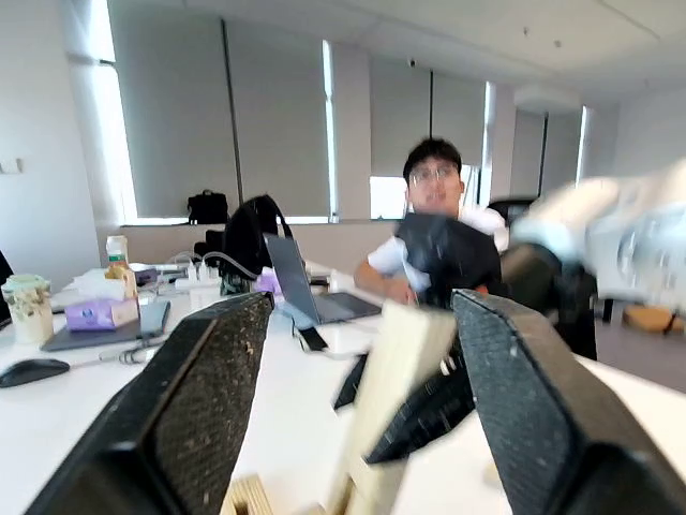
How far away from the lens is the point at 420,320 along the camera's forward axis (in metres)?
0.16

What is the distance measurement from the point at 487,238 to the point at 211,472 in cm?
18.3

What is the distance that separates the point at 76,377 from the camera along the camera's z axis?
1.957 feet

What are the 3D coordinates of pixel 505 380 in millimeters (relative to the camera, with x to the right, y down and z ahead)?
(31, 21, 67)

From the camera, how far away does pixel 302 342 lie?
744mm

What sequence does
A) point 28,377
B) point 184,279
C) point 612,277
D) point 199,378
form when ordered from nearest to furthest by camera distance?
point 199,378
point 612,277
point 28,377
point 184,279

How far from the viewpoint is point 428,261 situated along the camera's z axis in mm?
180

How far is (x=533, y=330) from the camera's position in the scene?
0.07 metres

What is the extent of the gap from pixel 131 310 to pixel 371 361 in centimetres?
88.3

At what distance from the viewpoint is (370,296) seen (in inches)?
44.37

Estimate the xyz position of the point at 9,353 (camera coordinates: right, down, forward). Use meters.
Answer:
(-0.738, 0.158, 0.686)

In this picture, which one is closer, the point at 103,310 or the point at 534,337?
the point at 534,337

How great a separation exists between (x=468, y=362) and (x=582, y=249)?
0.659ft

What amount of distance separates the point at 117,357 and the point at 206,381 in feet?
2.57

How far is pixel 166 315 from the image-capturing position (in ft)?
3.03

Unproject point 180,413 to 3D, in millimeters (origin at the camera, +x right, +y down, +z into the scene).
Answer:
(-30, 23, 55)

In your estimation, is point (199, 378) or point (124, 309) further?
point (124, 309)

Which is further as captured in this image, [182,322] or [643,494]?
[182,322]

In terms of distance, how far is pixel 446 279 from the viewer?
0.596ft

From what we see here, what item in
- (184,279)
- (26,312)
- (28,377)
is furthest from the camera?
(184,279)

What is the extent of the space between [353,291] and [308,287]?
396mm

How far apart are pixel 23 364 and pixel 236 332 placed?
0.77 metres

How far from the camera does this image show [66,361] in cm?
65.6
